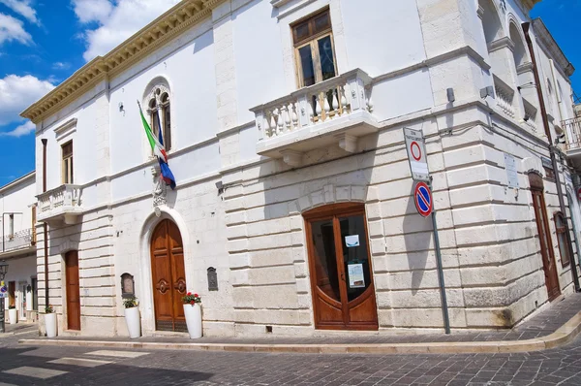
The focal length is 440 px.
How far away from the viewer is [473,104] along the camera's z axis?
760 centimetres

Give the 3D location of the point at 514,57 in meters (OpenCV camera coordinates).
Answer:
(6.20, -3.73, 12.28)

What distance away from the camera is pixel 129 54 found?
572 inches

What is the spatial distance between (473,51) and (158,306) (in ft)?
35.1

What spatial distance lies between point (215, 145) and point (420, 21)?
593cm

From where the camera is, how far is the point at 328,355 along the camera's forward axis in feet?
25.3

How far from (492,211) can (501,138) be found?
1.88 meters

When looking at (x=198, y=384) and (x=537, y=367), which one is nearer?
(x=537, y=367)

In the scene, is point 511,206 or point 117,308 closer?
point 511,206

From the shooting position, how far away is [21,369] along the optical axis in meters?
9.86

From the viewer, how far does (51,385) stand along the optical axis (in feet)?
25.1

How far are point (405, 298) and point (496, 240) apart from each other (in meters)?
1.91

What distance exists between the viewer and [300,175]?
382 inches

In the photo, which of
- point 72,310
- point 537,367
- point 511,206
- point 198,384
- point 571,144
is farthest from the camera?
point 72,310

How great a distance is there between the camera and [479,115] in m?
7.64

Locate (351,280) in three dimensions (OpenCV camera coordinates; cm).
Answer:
(121, 176, 891)

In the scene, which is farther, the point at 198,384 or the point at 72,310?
the point at 72,310

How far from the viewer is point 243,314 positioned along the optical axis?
1052 centimetres

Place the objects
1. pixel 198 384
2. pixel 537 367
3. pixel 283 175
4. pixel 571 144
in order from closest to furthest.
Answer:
1. pixel 537 367
2. pixel 198 384
3. pixel 283 175
4. pixel 571 144

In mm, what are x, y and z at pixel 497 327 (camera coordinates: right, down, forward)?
(3340, 2166, 7176)

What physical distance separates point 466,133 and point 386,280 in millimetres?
3015

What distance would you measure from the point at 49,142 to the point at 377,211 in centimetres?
1550

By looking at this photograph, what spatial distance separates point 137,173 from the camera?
1399 cm
